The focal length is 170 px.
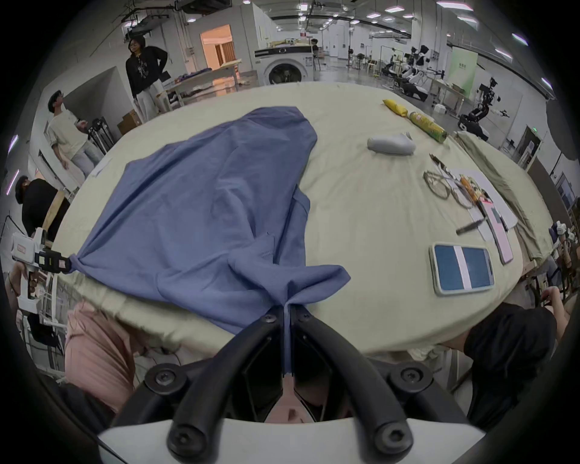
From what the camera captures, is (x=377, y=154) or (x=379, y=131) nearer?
(x=377, y=154)

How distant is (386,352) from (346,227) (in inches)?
6.80

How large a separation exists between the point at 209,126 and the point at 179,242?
46.3 centimetres

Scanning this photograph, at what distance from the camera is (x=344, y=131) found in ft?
1.228

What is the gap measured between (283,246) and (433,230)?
23.9 cm

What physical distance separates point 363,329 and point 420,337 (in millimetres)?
81

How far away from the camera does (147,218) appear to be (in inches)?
10.16

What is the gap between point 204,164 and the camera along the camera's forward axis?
27.4 centimetres

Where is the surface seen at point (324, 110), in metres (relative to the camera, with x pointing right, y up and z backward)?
(0.108, 0.388, -0.452)

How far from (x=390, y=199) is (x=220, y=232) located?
0.884 feet

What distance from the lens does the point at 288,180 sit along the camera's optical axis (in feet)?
0.880

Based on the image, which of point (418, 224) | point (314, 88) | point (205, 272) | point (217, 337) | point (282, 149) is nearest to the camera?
point (205, 272)

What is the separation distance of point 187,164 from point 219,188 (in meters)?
0.150

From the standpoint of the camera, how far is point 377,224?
0.229 meters

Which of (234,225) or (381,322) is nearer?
(381,322)

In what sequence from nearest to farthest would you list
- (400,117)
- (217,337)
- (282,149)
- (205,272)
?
1. (205,272)
2. (217,337)
3. (282,149)
4. (400,117)

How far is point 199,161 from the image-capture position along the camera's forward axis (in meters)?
0.296

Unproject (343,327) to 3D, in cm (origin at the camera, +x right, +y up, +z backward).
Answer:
(5.9, -10.5, -16.6)

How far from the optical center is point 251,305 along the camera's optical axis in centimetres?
12.5

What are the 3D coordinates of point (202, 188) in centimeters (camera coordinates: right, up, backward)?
(-16.0, 8.0, -27.8)

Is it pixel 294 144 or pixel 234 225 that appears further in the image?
pixel 294 144

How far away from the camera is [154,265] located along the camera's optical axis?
0.209m

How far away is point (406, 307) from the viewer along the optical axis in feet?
0.540
